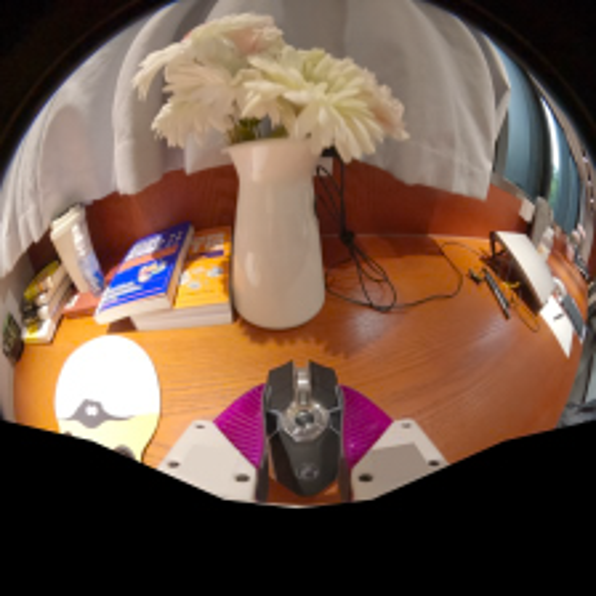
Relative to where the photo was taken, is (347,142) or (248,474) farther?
(347,142)

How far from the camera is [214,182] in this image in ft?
1.205

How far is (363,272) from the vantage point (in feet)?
1.295

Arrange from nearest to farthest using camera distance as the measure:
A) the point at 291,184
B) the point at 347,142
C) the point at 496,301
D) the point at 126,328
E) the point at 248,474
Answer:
1. the point at 248,474
2. the point at 347,142
3. the point at 291,184
4. the point at 126,328
5. the point at 496,301

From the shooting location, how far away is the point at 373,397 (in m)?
0.229

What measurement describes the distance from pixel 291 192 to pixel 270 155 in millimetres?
48

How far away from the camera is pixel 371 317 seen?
0.318 metres

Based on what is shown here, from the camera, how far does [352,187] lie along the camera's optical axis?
1.390ft

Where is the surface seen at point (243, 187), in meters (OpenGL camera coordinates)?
(-0.055, 0.110, -0.211)

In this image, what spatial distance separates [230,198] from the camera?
39.6cm

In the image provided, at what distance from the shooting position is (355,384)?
9.54 inches

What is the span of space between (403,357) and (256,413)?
0.724ft

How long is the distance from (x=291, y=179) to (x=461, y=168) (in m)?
0.346

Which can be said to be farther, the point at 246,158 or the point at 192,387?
the point at 192,387

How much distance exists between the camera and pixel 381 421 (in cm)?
10.0

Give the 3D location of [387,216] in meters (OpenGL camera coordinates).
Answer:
(0.203, 0.184, -0.484)

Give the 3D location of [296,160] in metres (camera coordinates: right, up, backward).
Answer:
(-0.002, 0.118, -0.177)

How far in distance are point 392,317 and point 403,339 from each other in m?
0.039

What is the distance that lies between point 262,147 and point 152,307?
229 millimetres

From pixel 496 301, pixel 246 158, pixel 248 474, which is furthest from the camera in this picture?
pixel 496 301

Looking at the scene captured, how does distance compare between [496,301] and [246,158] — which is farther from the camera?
[496,301]

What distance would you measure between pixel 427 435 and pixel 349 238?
0.873 ft

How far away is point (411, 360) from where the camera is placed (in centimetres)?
26.4
